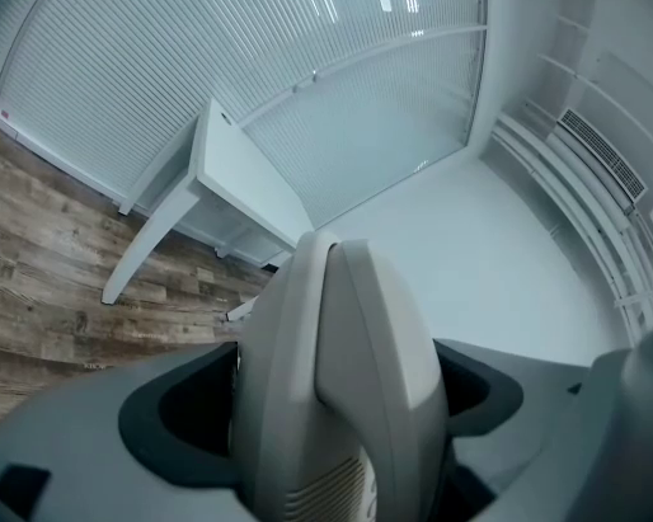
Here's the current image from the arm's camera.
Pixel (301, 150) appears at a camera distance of 101.8 centimeters.
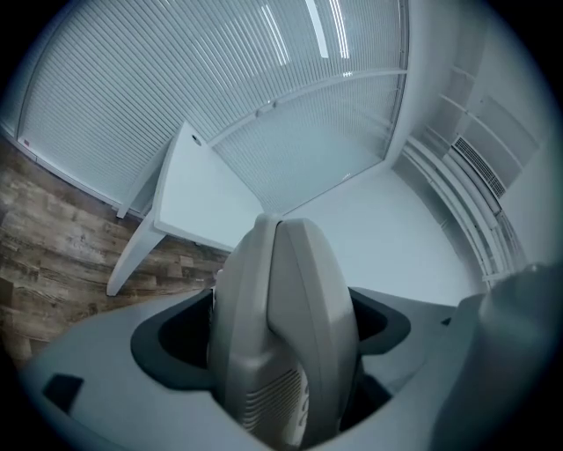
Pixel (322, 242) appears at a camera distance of 10.1 centimeters.
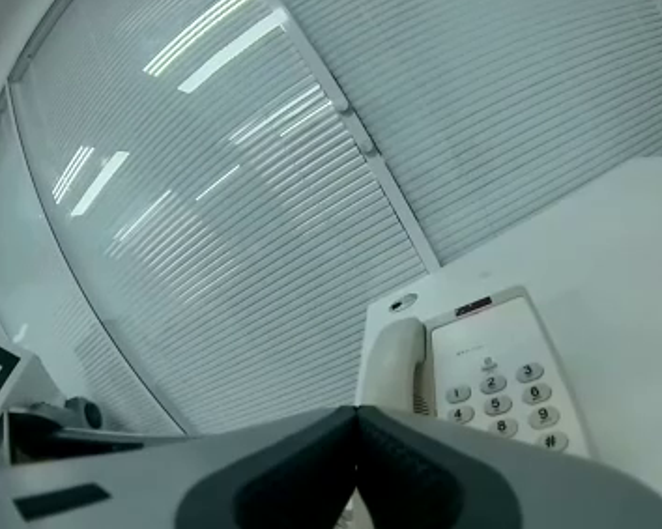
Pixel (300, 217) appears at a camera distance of 68.8 centimeters.
